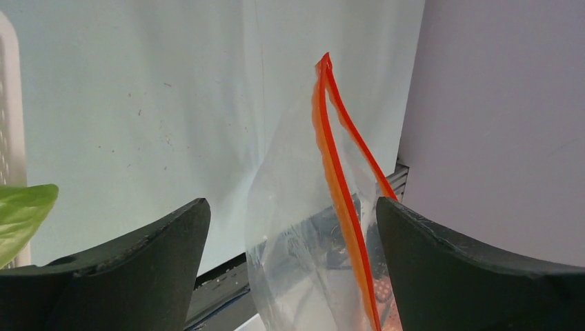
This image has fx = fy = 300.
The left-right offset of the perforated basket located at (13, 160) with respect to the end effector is 147 millimetres to the left.
